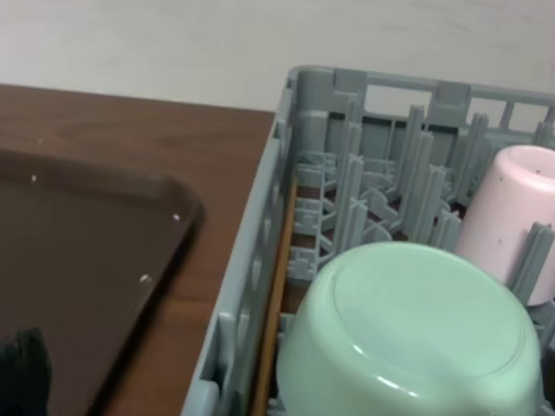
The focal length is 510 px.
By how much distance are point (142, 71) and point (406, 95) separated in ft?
1.01

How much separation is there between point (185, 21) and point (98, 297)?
14.01 inches

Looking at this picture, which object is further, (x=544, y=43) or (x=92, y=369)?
(x=544, y=43)

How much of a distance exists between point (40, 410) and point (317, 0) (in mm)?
529

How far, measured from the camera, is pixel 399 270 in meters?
0.23

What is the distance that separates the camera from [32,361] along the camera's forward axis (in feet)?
0.31

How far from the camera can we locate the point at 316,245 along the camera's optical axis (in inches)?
14.97

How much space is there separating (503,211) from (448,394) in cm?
16.2

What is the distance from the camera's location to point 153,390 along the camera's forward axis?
0.29m

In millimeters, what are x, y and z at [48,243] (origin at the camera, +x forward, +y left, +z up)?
(380, 168, -26)

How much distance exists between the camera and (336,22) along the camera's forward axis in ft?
1.83

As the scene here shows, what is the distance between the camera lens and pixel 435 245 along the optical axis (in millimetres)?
329

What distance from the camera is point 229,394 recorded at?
0.20 meters

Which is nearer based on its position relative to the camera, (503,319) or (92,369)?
(503,319)

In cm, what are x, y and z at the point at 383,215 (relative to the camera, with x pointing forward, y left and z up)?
(42.7, -8.9, -0.5)

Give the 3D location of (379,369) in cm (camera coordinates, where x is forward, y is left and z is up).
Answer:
(18.9, -3.7, -5.9)

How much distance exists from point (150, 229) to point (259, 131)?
213 mm

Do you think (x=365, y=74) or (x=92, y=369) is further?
(x=365, y=74)

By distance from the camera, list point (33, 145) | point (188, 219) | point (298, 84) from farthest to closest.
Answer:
point (33, 145), point (298, 84), point (188, 219)

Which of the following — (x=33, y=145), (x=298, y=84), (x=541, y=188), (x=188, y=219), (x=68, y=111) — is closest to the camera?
(x=541, y=188)

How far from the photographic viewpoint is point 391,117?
479 millimetres

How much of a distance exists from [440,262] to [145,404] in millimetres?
172

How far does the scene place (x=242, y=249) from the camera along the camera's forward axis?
239 millimetres
